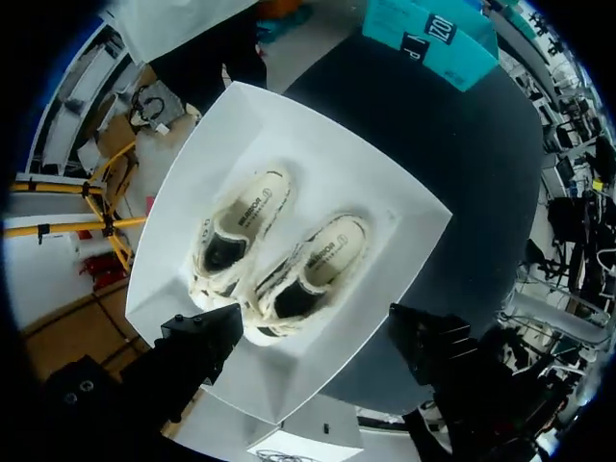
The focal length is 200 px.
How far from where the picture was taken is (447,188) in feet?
1.04

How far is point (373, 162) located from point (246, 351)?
0.38m

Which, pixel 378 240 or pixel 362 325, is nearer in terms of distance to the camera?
pixel 362 325

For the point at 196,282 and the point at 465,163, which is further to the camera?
the point at 465,163

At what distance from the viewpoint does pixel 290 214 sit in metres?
0.32

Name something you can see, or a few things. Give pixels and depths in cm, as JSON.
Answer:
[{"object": "box floor", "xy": [327, 159], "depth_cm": 29.1}]

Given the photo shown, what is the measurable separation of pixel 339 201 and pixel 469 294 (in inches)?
13.36

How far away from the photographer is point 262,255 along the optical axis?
32.5cm

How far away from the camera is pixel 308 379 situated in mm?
244

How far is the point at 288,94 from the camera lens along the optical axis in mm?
305

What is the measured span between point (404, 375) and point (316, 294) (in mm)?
323

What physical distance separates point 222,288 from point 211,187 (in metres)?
0.16

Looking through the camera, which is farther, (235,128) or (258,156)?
(258,156)

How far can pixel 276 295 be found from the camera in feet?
0.85

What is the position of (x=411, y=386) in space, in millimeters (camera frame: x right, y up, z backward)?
(225, -354, -351)

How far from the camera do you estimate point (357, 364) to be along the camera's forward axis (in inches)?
13.48

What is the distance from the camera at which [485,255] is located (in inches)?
12.85

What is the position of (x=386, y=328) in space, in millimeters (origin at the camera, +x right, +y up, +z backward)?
(128, -168, -336)
